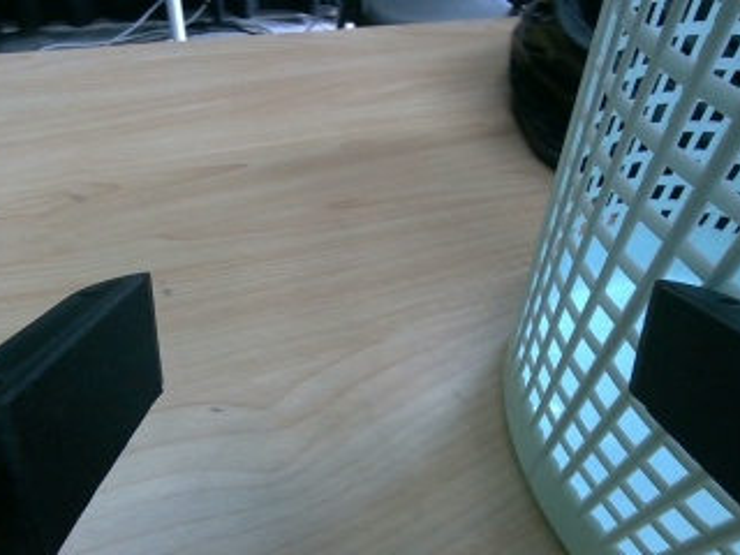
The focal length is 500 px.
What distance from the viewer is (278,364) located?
203mm

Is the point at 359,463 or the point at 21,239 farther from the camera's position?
the point at 21,239

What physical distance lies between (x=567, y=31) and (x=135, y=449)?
0.318 meters

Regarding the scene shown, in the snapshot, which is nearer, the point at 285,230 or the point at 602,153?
the point at 602,153

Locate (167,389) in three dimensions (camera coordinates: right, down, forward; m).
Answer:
(-0.078, 0.043, 0.189)

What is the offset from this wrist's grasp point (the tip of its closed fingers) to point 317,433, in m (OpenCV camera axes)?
(-0.025, 0.051, 0.071)

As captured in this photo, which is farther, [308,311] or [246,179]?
[246,179]

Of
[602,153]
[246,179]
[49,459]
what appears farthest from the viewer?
[246,179]

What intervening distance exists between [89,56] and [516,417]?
397mm

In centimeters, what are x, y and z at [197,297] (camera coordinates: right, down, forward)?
(-7.8, 0.9, 22.2)

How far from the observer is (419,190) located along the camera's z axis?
0.296 meters

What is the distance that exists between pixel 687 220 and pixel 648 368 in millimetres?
27

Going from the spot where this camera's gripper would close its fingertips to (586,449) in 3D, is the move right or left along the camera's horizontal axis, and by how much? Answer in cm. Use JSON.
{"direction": "right", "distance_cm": 5.4}

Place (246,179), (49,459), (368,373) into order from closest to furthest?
(49,459), (368,373), (246,179)

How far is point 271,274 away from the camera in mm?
237

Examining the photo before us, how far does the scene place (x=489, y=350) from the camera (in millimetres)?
220

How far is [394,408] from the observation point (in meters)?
0.195

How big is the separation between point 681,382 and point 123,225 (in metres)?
0.246

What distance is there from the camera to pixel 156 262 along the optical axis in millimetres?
234

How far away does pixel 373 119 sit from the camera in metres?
0.350

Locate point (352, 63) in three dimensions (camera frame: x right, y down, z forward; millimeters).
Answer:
(-15, -177, 412)

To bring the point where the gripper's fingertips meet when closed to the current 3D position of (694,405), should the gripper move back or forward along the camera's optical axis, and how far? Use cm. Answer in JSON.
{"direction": "back", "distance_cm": 3.0}

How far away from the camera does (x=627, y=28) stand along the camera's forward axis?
9.8 centimetres

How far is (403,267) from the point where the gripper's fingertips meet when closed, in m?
0.138

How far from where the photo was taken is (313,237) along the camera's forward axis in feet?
0.848

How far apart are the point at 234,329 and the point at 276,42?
31.2 cm
